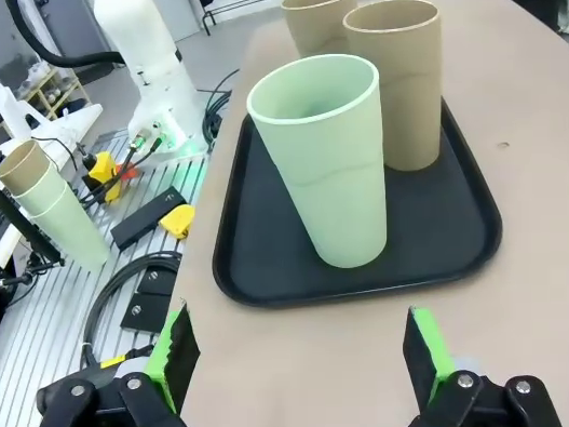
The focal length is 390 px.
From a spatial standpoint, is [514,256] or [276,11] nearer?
[514,256]

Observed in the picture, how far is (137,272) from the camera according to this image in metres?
0.61

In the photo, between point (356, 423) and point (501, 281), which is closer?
point (356, 423)

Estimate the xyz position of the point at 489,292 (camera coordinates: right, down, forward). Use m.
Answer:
(0.160, 0.062, 0.275)

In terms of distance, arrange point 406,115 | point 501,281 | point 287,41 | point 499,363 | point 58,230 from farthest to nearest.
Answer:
point 287,41 → point 58,230 → point 406,115 → point 501,281 → point 499,363

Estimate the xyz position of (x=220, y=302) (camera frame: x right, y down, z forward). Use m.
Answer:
(-0.058, 0.080, 0.346)

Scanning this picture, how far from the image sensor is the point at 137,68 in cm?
70.5

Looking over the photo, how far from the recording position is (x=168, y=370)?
107 millimetres

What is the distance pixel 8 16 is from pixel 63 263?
3.24 metres

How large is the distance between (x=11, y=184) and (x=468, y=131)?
622 millimetres

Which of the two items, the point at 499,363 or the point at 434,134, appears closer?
the point at 499,363

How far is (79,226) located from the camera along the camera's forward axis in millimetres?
590

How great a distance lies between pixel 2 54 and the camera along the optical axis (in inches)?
97.75

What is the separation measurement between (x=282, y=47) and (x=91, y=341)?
0.63 metres

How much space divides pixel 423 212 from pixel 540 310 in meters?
0.14

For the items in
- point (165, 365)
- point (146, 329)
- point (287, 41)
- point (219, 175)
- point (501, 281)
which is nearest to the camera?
point (165, 365)

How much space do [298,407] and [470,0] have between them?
835 mm

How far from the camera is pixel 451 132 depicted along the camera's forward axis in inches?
15.69

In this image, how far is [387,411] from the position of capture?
239 mm

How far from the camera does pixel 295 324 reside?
310mm

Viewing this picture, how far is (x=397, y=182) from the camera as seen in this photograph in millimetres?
381

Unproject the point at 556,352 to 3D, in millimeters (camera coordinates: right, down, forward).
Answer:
(195, 101, 222)

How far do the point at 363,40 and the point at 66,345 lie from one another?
1.976ft
